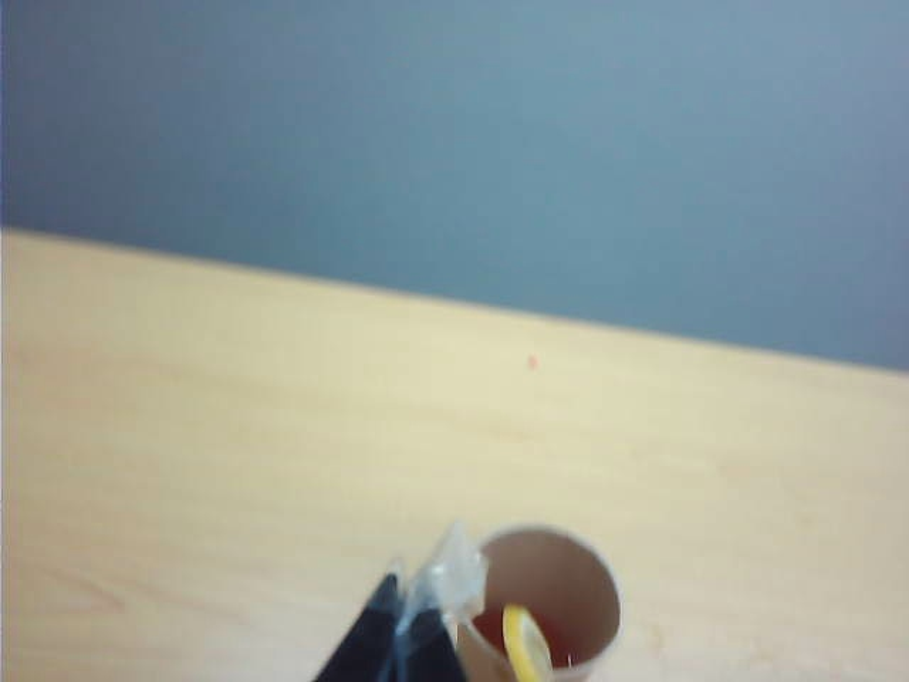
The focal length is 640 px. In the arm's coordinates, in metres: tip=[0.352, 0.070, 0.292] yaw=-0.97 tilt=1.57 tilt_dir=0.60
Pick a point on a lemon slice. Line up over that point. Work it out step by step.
Lemon slice: pixel (526, 647)
Where the gripper would land: below the picture
Gap right in the picture ~ 0.043 m
Gap up in the picture ~ 0.092 m
Picture right, in the arm's axes = (cos(yaw), sin(yaw)) = (cos(-0.97), sin(-0.97)) = (0.565, -0.825)
Picture up, in the arm's axes = (-sin(yaw), cos(yaw)) = (0.825, 0.565)
Move = gap right * picture right + gap up * picture up = 0.043 * (0.565, -0.825) + 0.092 * (0.825, 0.565) = (0.100, 0.017) m
New position = tip + move = (0.352, 0.070) + (0.100, 0.017) = (0.452, 0.087) m
Length of the move = sqrt(0.100**2 + 0.017**2) = 0.101 m
Already lined up (within 0.02 m)? 0.101 >= 0.02, so no
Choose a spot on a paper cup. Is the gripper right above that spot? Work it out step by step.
Paper cup: pixel (568, 583)
Where the gripper would land: below the picture
Gap right in the picture ~ 0.074 m
Gap up in the picture ~ 0.156 m
Picture right, in the arm's axes = (cos(yaw), sin(yaw)) = (cos(-0.97), sin(-0.97)) = (0.565, -0.825)
Picture up, in the arm's axes = (-sin(yaw), cos(yaw)) = (0.825, 0.565)
Move = gap right * picture right + gap up * picture up = 0.074 * (0.565, -0.825) + 0.156 * (0.825, 0.565) = (0.171, 0.027) m
New position = tip + move = (0.352, 0.070) + (0.171, 0.027) = (0.523, 0.097) m
Length of the move = sqrt(0.171**2 + 0.027**2) = 0.173 m
Lined up (within 0.02 m)? 0.173 >= 0.02, so no
